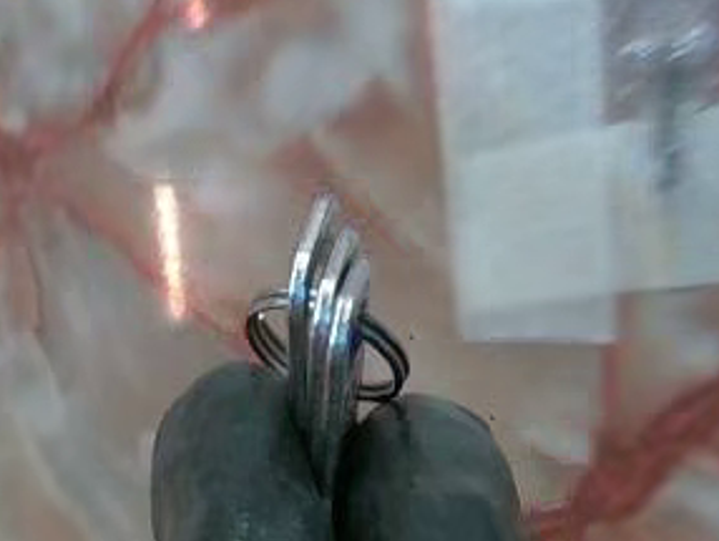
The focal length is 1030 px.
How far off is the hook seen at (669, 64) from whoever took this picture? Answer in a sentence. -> From the lens, the hook seen at (669, 64) is about 0.204 m away.
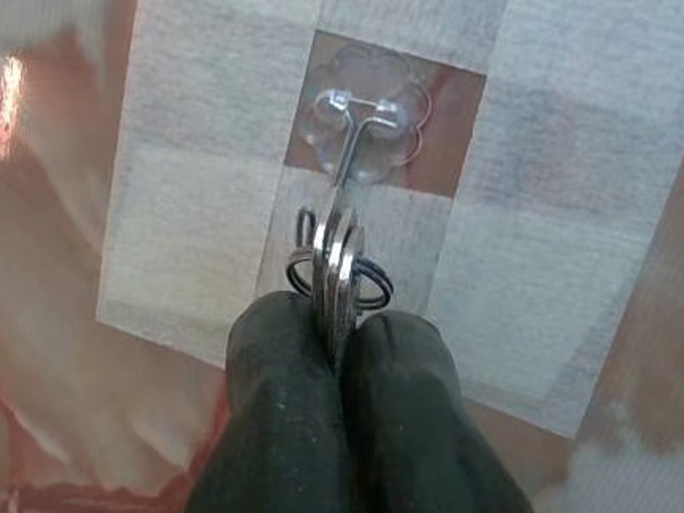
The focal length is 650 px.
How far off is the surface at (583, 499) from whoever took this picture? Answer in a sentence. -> From the lens, the surface at (583, 499) is about 0.133 m away.
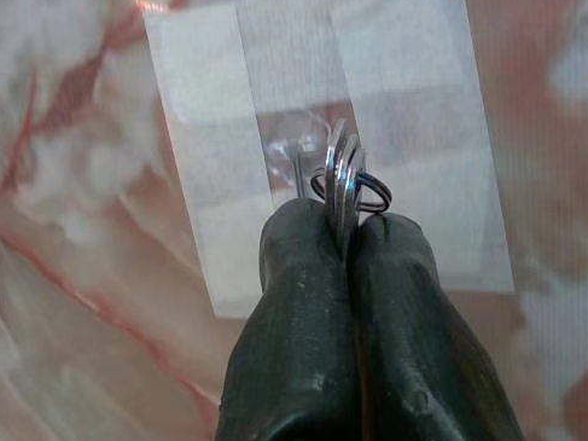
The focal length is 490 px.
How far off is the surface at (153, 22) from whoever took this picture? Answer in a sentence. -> From the lens, the surface at (153, 22) is about 0.156 m away.
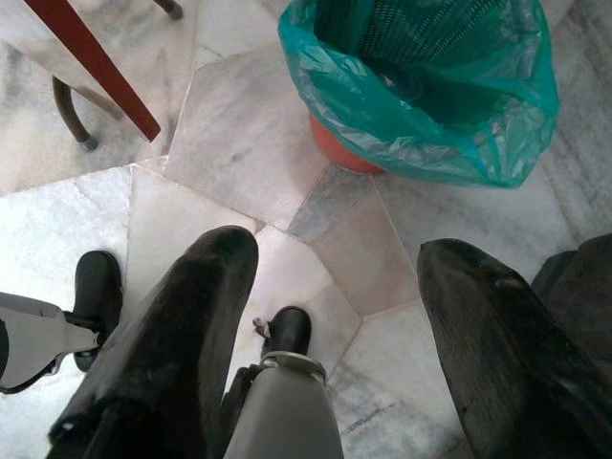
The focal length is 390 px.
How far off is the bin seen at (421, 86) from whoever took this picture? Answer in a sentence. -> From the lens, the bin seen at (421, 86) is about 0.609 m away.
